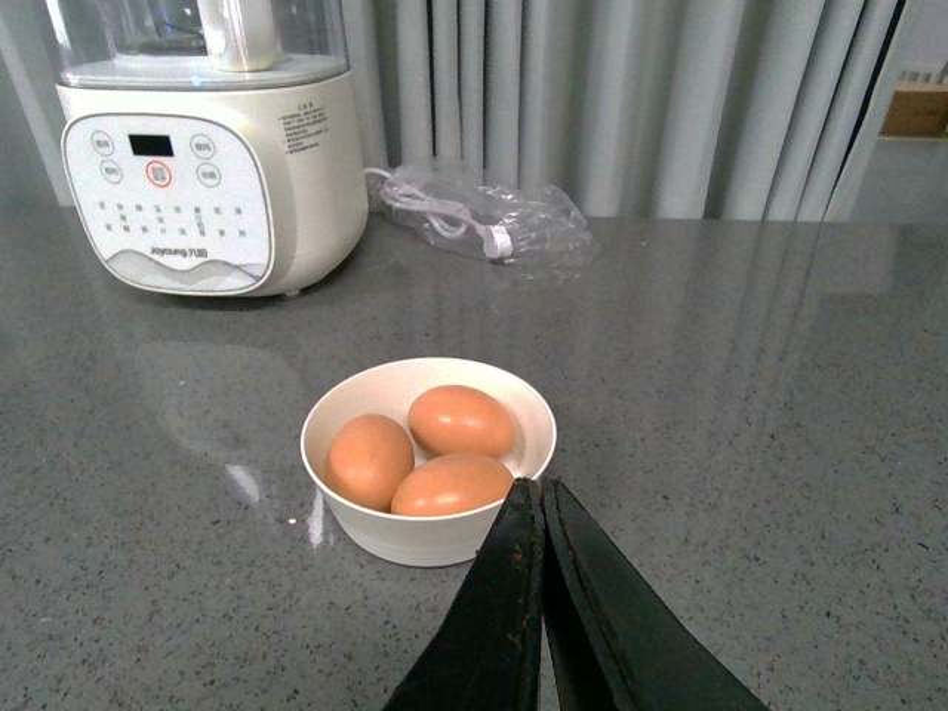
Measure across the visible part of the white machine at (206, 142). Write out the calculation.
Physical span ≈ 21.4 cm
Edge pixels: (65, 157), (356, 127)
Apparent span = √((356 − 65)² + (157 − 127)²) = 293 px
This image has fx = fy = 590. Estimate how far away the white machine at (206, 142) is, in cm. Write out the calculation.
Distance = focal length × physical span / apparent span = 590 × 21.4 / 293 = 43.1 cm
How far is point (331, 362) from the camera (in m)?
0.41
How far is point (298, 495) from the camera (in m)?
0.30
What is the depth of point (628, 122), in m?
0.65
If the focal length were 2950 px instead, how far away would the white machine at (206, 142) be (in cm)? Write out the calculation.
Distance = focal length × physical span / apparent span = 2950 × 21.4 / 293 = 215.5 cm
